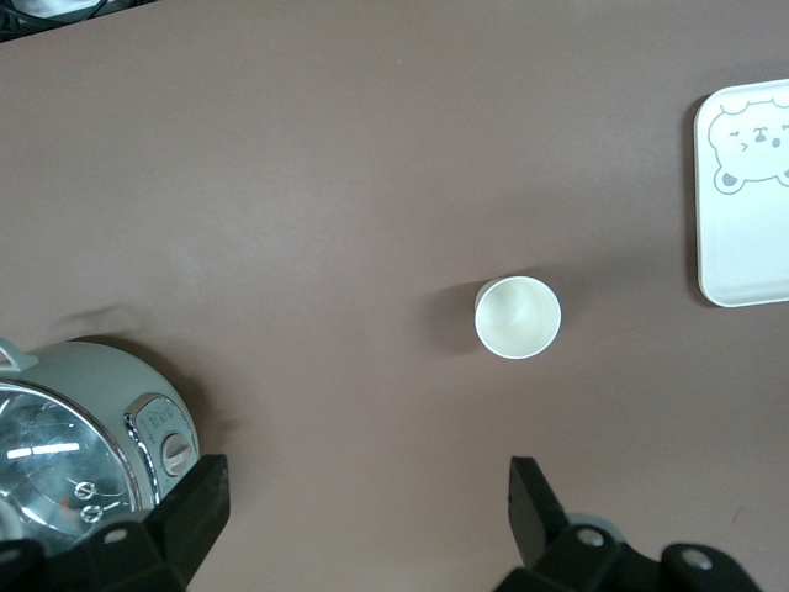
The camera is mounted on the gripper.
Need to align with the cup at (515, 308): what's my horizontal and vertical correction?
Right 0.137m; up 0.023m
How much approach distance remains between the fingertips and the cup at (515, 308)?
About 0.357m
